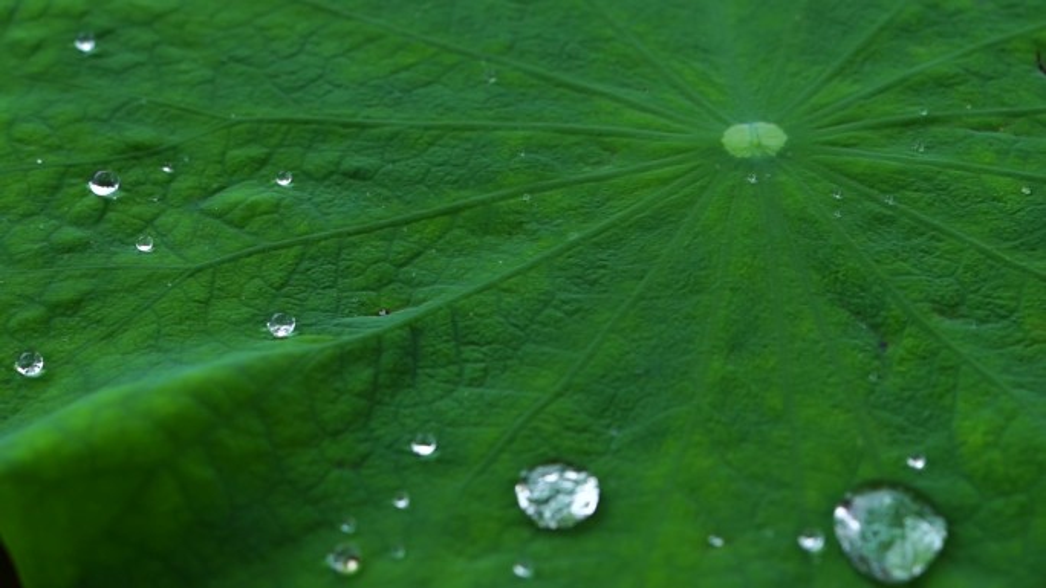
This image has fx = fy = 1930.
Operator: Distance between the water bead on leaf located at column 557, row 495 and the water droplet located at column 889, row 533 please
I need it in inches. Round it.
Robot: Around 2 inches.
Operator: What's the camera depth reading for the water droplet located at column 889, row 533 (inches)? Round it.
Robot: Its depth is about 13 inches.
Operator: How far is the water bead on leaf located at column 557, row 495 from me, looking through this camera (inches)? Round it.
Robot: The depth is 13 inches.
